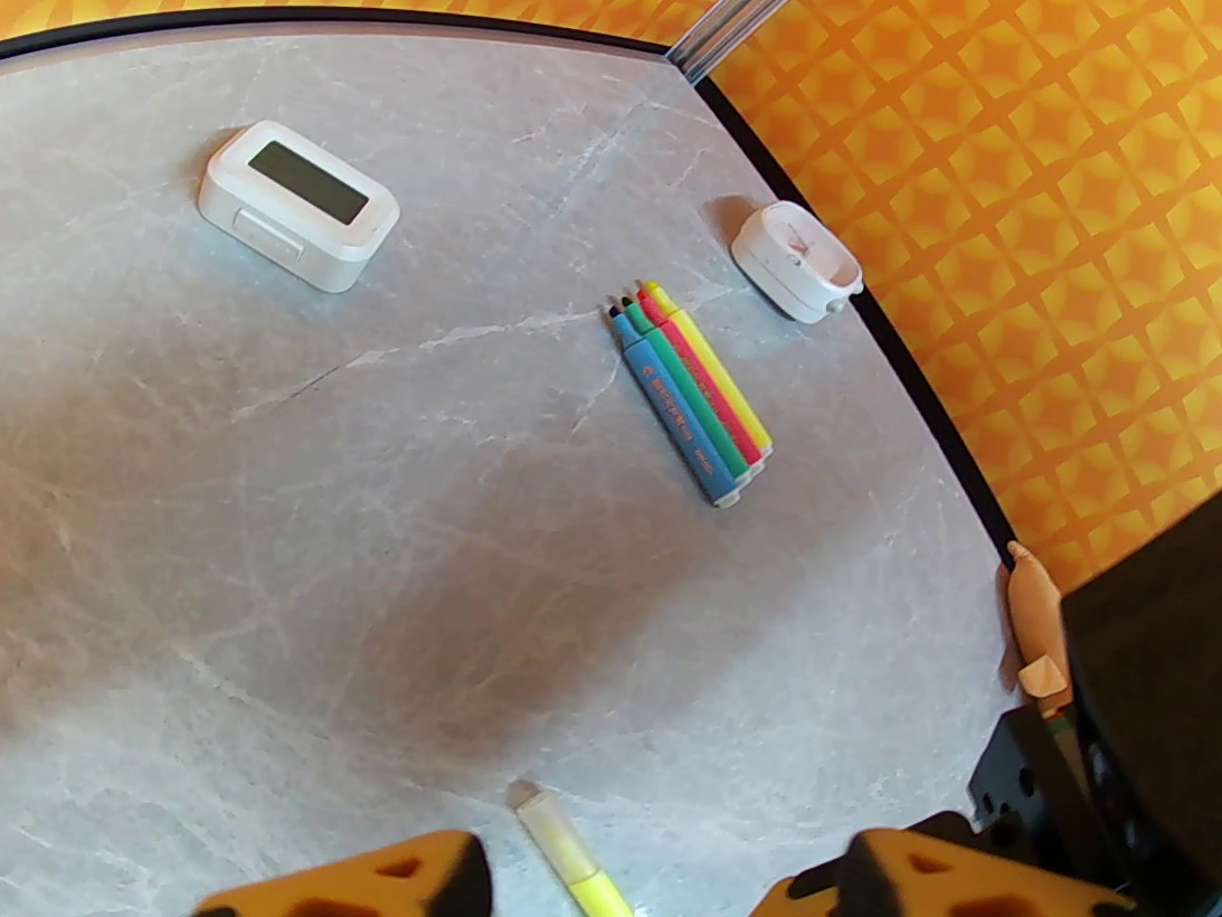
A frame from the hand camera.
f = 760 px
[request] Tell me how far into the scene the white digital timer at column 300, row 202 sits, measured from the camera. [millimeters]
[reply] ~273 mm
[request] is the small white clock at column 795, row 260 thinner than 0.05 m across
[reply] no
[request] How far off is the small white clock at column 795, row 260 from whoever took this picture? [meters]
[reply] ~0.495 m
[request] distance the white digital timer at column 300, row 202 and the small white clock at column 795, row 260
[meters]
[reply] ~0.335 m
